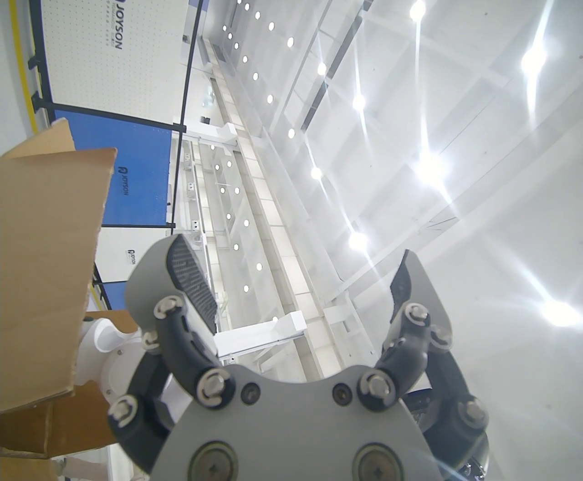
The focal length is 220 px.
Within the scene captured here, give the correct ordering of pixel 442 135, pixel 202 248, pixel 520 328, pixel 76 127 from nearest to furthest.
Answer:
pixel 76 127 < pixel 520 328 < pixel 442 135 < pixel 202 248

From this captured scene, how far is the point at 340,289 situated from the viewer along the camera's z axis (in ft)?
20.941

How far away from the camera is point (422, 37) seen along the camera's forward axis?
3804mm

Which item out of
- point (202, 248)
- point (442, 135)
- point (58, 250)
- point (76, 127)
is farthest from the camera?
point (202, 248)

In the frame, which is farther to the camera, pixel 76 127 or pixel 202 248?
pixel 202 248

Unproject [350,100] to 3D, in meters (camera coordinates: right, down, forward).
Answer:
(1.309, -3.541, 5.421)

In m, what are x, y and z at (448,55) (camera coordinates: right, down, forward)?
(2.642, -3.254, 3.536)

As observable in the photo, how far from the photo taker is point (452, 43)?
3435 millimetres

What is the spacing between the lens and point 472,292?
11.781ft

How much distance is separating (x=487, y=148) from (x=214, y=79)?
34.066 feet

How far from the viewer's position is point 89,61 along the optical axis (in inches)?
56.96

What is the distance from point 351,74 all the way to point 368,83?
0.672 m

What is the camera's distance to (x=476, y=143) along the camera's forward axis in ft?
11.387

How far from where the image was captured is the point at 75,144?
1.814 meters

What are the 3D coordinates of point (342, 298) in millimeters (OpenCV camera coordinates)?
(1372, 1800, 6722)

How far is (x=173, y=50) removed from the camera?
5.228 ft

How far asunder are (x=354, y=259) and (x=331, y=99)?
4442 mm

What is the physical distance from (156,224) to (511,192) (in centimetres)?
508.0

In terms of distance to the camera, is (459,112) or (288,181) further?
(288,181)

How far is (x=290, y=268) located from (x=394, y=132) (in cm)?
461.4

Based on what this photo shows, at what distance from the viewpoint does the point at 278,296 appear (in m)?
6.962

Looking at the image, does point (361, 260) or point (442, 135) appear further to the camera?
point (361, 260)

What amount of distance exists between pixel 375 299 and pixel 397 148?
364.7cm
